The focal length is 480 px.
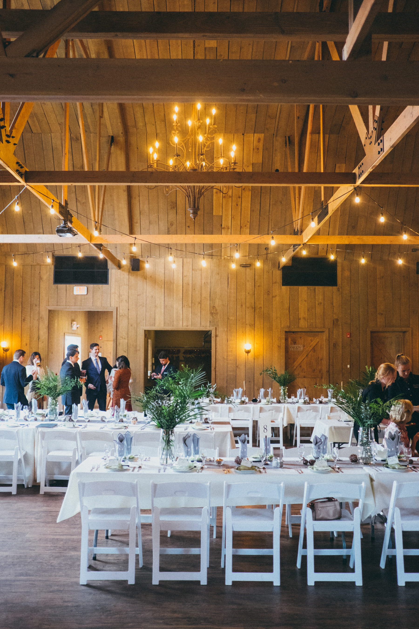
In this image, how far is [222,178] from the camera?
6.50 metres

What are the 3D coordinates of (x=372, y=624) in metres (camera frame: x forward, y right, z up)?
(3.21, 1.08, -2.06)

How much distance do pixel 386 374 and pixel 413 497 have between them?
5.23ft

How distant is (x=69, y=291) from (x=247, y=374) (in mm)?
4953

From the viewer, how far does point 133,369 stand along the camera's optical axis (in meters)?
12.2

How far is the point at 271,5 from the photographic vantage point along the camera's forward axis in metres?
9.05

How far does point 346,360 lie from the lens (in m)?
12.2

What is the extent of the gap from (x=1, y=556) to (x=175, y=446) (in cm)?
176

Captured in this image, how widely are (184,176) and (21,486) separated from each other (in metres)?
4.60

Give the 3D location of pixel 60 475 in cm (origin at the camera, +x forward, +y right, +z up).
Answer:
(612, -189, -204)

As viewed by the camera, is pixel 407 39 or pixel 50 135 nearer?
pixel 407 39

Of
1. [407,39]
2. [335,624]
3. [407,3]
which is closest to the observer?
[335,624]

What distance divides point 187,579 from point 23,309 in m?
9.89

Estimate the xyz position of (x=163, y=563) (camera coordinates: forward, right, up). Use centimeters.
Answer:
(409, -39, -211)

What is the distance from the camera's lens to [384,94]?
11.6 ft

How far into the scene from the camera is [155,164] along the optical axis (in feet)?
23.1

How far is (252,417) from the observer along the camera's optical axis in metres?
8.51

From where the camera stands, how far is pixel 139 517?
3928mm

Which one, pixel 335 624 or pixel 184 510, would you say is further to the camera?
pixel 184 510

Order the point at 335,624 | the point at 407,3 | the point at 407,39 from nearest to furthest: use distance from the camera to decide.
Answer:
the point at 335,624, the point at 407,39, the point at 407,3

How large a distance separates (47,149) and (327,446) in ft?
32.0

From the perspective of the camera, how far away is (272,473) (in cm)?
418

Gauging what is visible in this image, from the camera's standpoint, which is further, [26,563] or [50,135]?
[50,135]
